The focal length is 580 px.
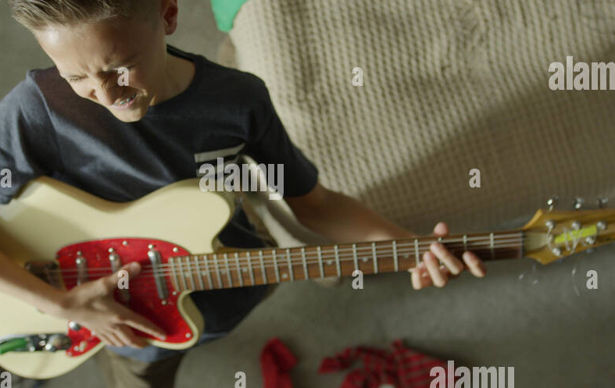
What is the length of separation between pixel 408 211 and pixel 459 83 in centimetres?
29

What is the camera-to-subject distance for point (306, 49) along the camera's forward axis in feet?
3.82

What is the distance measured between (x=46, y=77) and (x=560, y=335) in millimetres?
1406

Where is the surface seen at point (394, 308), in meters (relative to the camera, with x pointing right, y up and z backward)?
(0.23, -0.31, -1.55)

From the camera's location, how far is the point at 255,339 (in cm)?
149

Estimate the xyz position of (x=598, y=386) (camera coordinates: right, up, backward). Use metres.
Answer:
(0.74, -0.50, -1.56)

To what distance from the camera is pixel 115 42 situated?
2.05ft

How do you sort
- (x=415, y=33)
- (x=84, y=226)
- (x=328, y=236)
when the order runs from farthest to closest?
1. (x=415, y=33)
2. (x=328, y=236)
3. (x=84, y=226)

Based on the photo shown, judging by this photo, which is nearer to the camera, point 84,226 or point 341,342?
point 84,226

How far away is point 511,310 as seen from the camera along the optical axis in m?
1.59

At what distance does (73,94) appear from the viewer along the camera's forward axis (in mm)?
730

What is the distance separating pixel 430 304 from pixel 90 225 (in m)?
1.00

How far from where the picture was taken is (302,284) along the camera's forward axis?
1.52 m

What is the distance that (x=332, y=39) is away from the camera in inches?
46.3

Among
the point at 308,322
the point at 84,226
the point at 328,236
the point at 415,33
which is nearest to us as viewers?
the point at 84,226

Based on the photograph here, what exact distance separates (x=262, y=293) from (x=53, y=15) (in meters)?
0.66

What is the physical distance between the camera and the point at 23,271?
849mm

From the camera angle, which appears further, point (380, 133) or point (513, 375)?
point (513, 375)

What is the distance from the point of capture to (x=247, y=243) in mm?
994

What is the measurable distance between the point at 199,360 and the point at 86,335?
554 mm

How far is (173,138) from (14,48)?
0.56 meters

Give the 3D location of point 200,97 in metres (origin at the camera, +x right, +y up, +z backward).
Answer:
(-0.15, 0.13, -0.77)

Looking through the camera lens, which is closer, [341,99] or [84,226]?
[84,226]
